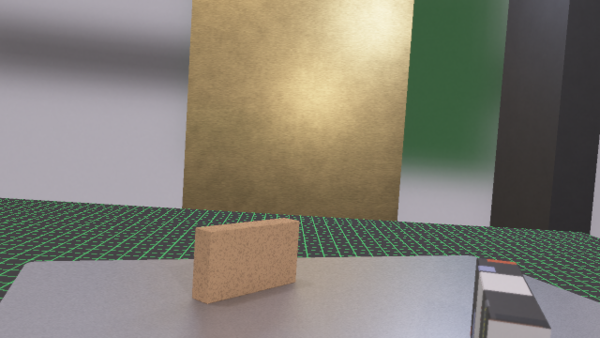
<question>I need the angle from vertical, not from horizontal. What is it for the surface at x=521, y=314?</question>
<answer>90°</answer>
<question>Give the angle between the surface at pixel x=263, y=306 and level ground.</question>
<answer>0°</answer>
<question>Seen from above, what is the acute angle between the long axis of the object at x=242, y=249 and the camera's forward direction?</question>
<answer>41°</answer>
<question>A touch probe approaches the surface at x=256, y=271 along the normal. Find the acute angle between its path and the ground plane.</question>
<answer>0°</answer>
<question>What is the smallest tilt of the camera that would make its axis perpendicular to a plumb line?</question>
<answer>4°</answer>
